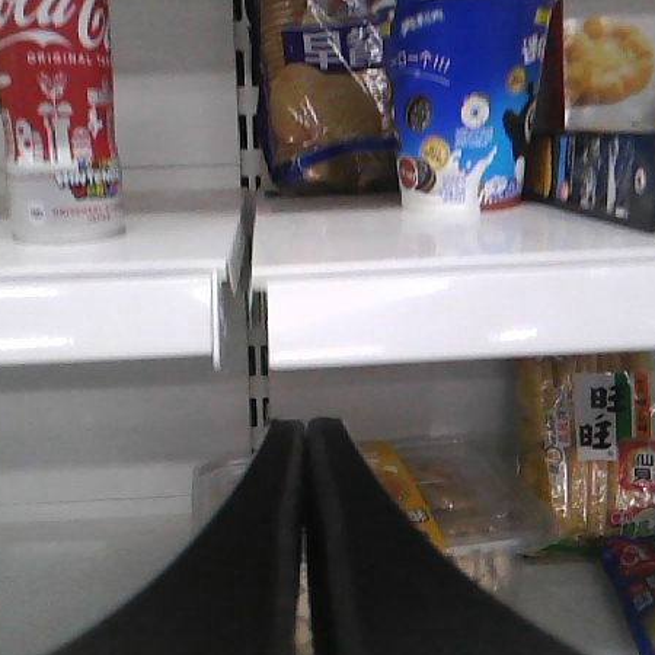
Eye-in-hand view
- If I want the jaws centered on the tall snack pack seen at (47,9) vertically in the wrist view, how far up or down do I go? Report lengths in inches.
- Up: 3 in
- gripper to the tall snack pack seen at (47,9): go left or go right?
- Left
- How far ahead along the tool axis is the tall snack pack seen at (47,9) from the TCP? Report lengths in inches.
- 9 in
